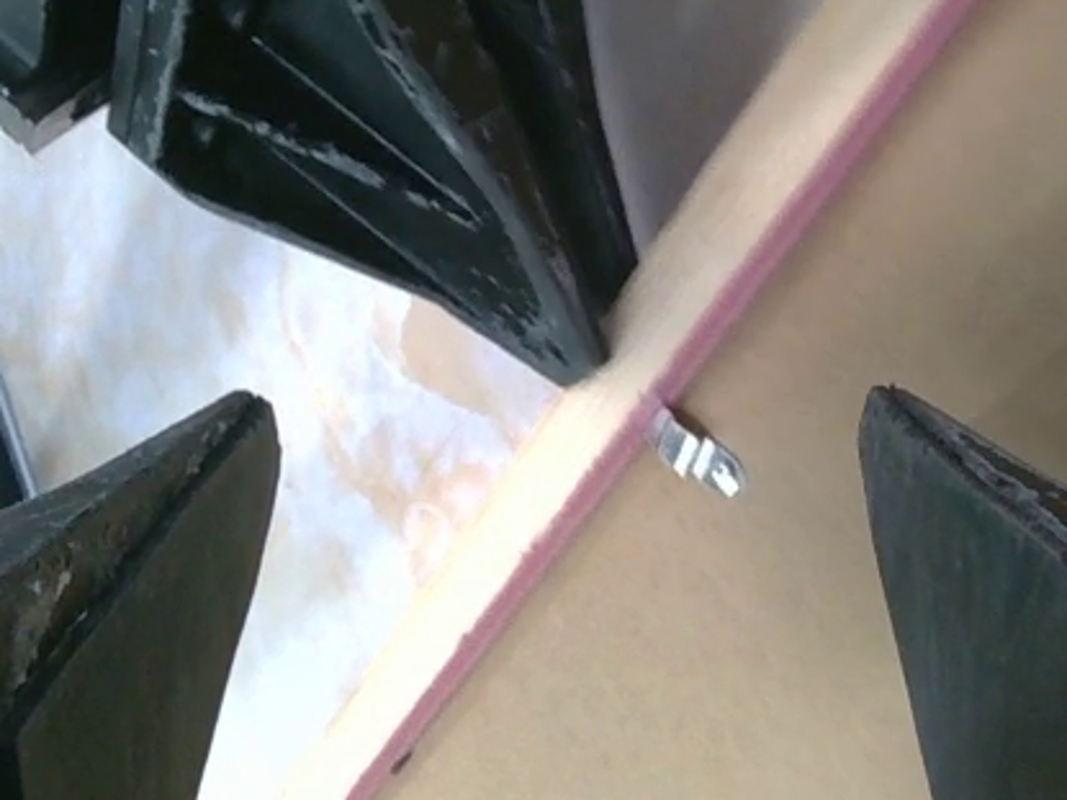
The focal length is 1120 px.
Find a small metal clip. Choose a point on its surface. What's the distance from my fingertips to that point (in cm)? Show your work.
Where the fingertips would meet: at (567, 413), depth ≈ 14.9 cm
Small metal clip: at (690, 451), depth ≈ 18.8 cm
Forward = object depth − fingertip depth = 18.8 − 14.9 = 3.9 cm
Right of the fingertips ≈ 2.0 cm
Down from the fingertips ≈ 1.2 cm
Total distance = √(forward² + right² + down²) = √(3.9² + 2.0² + 1.2²) = 4.5 cm
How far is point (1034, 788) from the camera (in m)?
0.094
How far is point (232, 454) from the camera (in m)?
0.129
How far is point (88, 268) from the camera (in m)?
0.387
